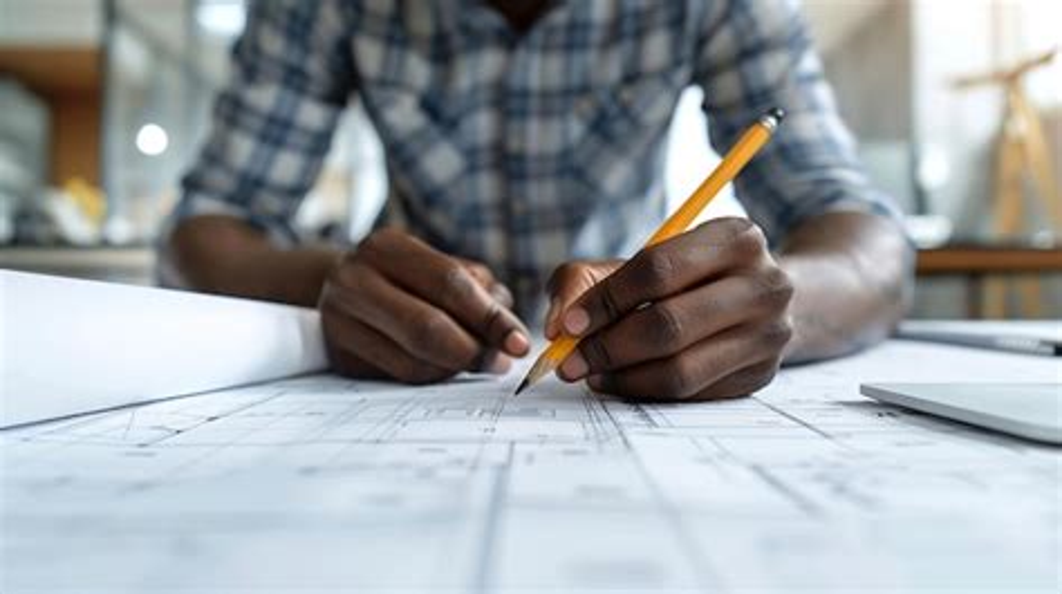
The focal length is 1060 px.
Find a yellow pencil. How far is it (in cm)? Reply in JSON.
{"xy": [675, 225], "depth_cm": 43.1}
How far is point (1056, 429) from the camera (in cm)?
31.2
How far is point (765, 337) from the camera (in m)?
0.414
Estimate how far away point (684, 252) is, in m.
0.399
